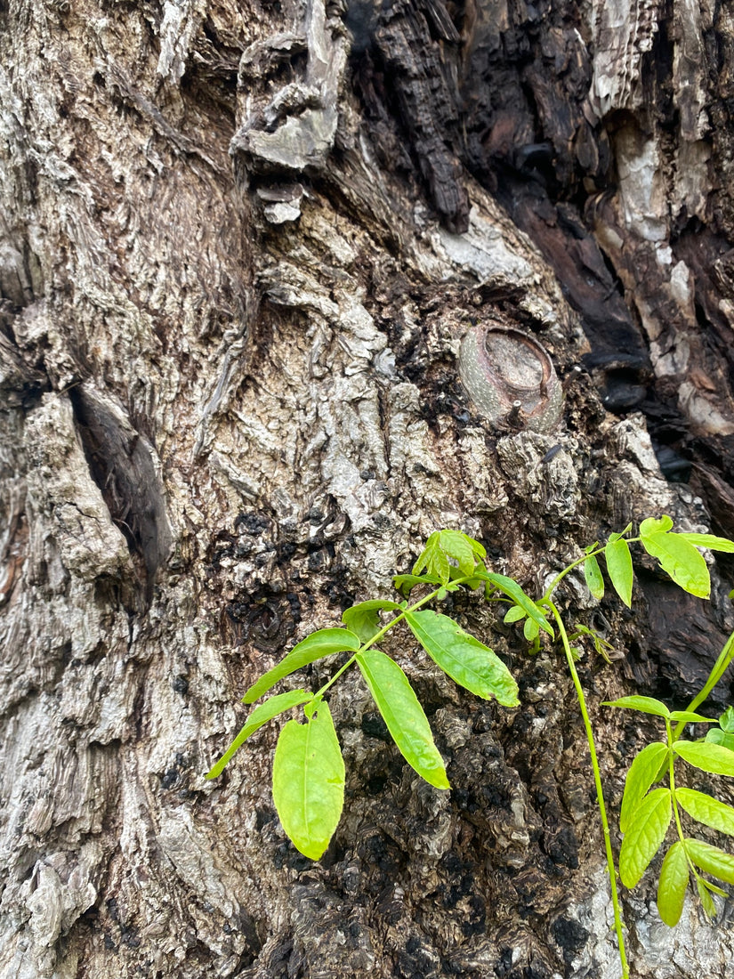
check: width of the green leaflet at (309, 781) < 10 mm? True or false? False
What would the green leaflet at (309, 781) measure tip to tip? Approximately 58 mm
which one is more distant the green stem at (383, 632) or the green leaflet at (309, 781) The green stem
